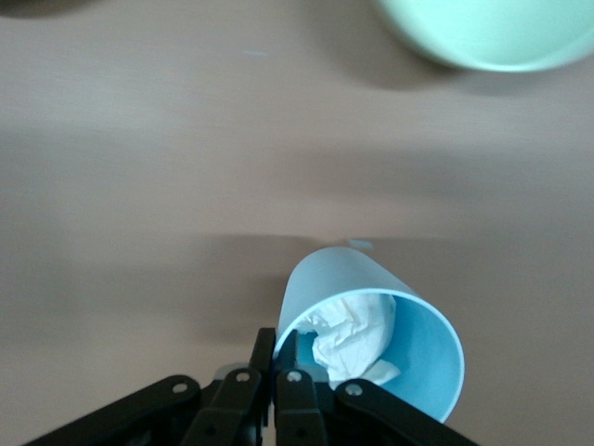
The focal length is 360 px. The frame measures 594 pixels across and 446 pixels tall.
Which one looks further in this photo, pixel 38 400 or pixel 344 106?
pixel 38 400

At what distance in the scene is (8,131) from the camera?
0.704 ft

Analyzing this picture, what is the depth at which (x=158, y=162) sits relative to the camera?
0.22 metres

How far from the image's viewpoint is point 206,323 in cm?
25.1

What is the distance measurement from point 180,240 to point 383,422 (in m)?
0.18

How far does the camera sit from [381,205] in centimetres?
23.7

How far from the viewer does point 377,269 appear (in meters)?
0.20

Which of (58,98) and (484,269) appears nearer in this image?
(58,98)

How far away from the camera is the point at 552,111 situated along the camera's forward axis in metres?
0.23

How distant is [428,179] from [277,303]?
131 millimetres

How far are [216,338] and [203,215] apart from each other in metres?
0.09

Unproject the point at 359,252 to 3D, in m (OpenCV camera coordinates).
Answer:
(0.040, 0.017, 0.241)

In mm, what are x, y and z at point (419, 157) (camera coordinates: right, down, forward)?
(77, -45, 230)

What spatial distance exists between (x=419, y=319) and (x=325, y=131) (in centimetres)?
12.3

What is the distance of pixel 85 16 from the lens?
202mm

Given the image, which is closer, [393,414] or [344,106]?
[393,414]

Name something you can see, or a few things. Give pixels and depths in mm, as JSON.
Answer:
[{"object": "pale green bowl", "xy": [492, 32], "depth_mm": 194}]

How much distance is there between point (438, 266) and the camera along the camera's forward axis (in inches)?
9.82
